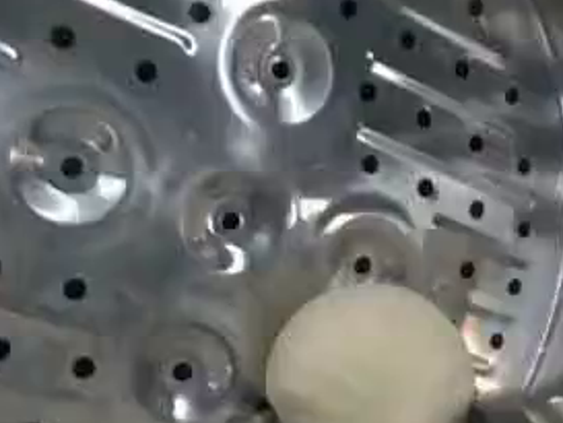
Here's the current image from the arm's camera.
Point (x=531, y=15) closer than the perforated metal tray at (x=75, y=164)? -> no
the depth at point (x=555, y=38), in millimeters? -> Somewhere near 249mm.
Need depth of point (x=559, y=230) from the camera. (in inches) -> 10.3in.
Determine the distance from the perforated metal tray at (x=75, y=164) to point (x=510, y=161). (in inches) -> Just about 6.2in.
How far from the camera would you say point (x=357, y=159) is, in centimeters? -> It's 23.5cm away.
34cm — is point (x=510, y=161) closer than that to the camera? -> yes
